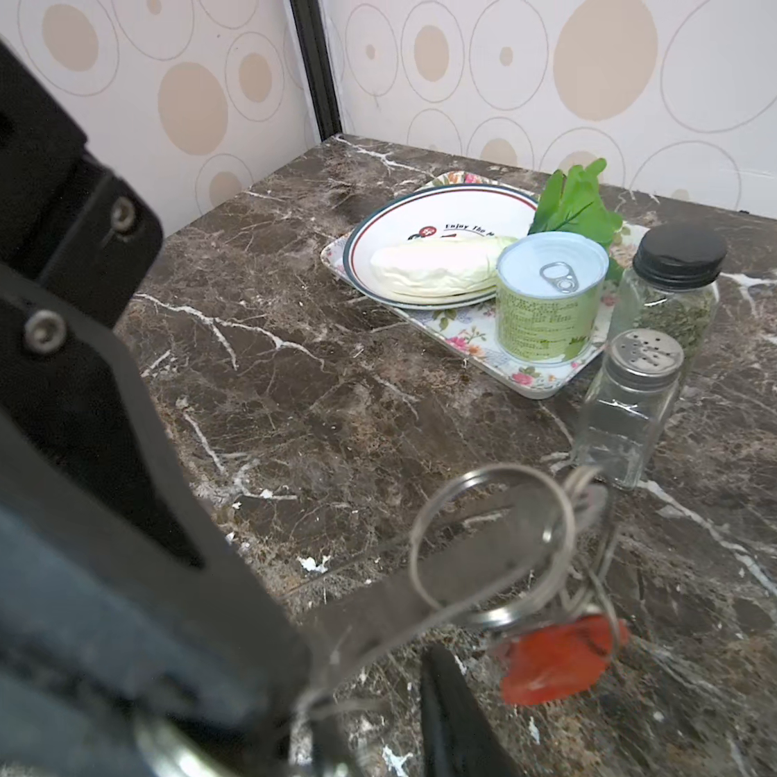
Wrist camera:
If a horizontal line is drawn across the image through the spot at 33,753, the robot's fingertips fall above it.
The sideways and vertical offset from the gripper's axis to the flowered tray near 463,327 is 3.9in right and 1.3in down.
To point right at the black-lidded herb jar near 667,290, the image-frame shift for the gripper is up.
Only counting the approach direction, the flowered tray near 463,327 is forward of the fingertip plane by 12.9in.
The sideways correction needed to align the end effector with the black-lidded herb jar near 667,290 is 7.0in right.
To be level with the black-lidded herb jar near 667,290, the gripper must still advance 7.7in.
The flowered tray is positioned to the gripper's right.
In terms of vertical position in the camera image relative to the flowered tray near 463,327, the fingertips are further down.
